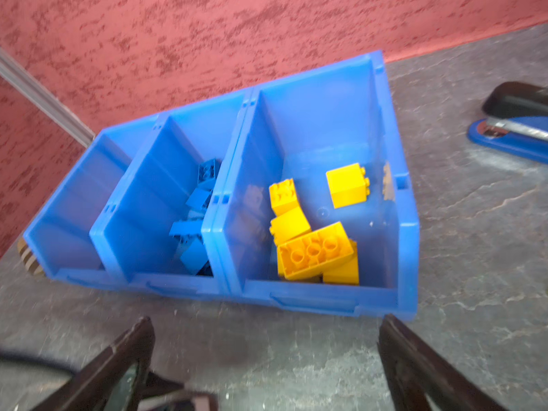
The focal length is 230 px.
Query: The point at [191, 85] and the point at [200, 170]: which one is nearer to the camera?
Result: the point at [200, 170]
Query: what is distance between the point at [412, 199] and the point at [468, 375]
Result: about 143 millimetres
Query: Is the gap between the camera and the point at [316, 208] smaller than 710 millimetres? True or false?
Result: true
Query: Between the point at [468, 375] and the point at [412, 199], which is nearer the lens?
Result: the point at [412, 199]
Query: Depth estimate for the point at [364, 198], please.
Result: about 279 millimetres
